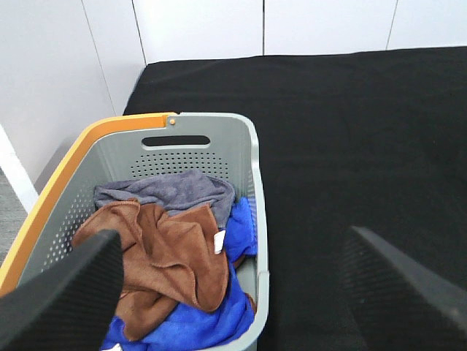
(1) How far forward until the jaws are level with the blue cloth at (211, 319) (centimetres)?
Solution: 23.9
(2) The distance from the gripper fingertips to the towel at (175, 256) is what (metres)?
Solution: 0.375
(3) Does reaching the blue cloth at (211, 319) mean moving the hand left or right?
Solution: left
